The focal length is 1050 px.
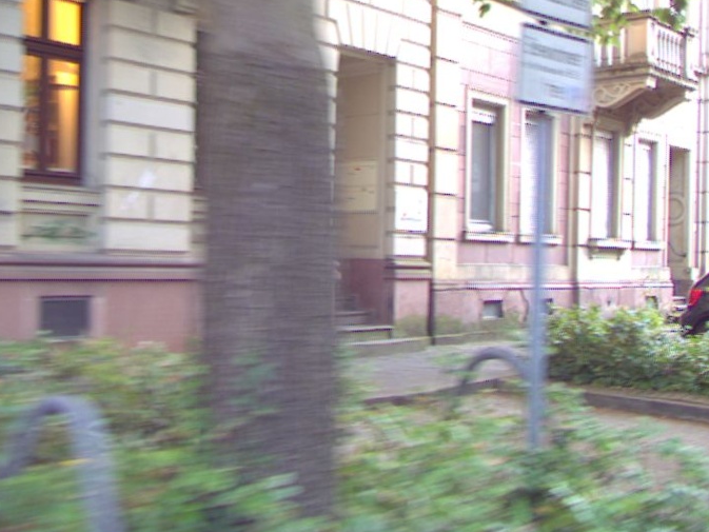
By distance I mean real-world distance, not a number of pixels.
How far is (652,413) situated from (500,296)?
6123 millimetres

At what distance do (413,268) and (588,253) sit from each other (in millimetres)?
5423

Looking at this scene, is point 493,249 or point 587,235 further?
point 587,235

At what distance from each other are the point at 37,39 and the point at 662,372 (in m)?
6.90

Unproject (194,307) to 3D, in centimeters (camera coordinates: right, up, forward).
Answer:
(-171, -42, 1106)

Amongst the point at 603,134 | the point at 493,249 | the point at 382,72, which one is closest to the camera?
the point at 382,72

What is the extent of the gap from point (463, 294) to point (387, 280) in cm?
157

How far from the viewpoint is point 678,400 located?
1057 centimetres

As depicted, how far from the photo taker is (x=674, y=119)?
73.1ft

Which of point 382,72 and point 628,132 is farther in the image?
point 628,132

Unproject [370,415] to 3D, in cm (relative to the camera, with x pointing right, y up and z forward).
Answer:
(10, -124, 926)

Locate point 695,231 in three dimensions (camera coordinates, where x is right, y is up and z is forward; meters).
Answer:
(6.78, 0.69, 23.42)

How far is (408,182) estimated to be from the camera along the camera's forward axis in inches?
563

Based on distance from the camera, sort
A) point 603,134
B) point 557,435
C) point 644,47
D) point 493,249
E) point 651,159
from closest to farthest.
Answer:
1. point 557,435
2. point 493,249
3. point 644,47
4. point 603,134
5. point 651,159

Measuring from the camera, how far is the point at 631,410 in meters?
10.6

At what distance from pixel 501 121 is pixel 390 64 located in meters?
3.28

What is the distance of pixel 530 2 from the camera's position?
4.42m

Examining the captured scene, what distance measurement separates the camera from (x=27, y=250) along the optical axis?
9.21 meters

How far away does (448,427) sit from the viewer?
9.07 m

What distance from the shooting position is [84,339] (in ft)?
19.7

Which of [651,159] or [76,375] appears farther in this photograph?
[651,159]

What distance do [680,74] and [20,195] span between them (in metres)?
12.9

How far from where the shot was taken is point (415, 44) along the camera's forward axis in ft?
47.2
